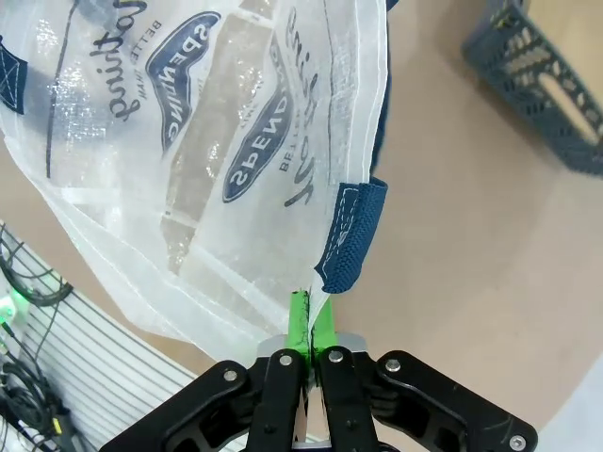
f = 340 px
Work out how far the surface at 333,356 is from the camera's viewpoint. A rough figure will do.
Close to 10 centimeters.
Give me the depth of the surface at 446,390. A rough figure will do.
Depth: 8 centimeters.
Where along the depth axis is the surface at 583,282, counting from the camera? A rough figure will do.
It's 38 centimeters away.
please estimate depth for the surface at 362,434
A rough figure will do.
The surface at 362,434 sits about 7 centimeters away.
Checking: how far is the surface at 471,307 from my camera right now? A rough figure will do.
Its depth is about 38 centimeters.
